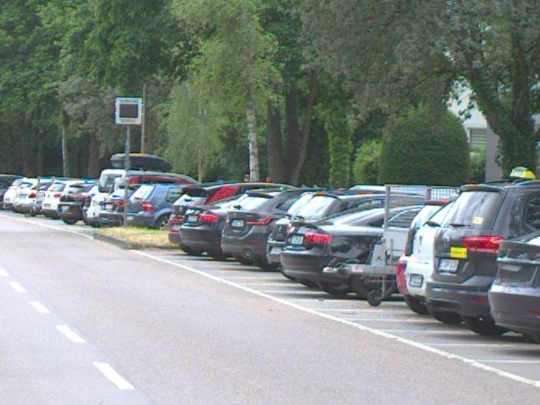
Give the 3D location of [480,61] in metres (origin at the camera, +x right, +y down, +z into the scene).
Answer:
(4.04, -2.69, 54.31)

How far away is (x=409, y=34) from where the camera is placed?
5225cm

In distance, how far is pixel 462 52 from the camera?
47.7 meters

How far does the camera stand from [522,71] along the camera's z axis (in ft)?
175

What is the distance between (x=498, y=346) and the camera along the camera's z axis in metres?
27.6

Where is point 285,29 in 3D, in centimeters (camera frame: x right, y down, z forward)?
(36, -399, 6548)

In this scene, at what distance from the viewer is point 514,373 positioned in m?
23.5

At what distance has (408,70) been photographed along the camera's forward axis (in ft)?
172

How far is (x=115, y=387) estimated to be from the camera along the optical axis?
20552 mm

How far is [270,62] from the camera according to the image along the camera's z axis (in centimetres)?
6610

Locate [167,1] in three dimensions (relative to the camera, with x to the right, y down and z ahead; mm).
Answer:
(-2707, -5292, 74305)

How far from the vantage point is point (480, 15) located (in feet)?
157
